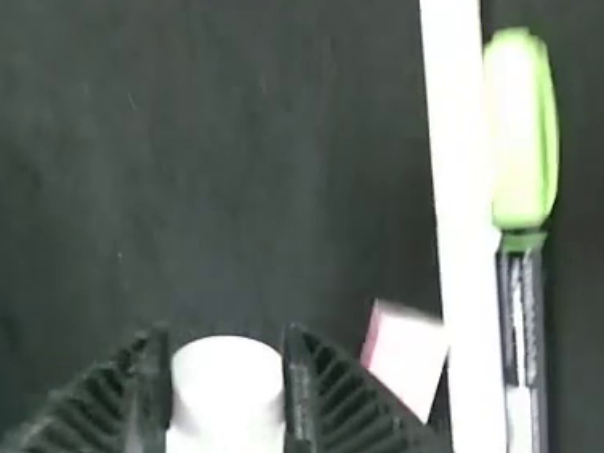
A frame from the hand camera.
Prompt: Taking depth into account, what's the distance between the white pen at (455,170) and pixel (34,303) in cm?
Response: 10.7

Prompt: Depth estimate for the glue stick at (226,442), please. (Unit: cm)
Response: 12.3

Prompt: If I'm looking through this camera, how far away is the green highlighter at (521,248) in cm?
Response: 16.5

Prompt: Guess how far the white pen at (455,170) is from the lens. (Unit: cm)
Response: 16.6

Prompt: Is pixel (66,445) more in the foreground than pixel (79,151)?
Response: yep

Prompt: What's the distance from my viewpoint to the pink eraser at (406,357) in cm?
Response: 16.8

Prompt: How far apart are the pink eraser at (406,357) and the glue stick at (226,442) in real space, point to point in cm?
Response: 5.8

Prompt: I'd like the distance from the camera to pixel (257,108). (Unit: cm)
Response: 17.2

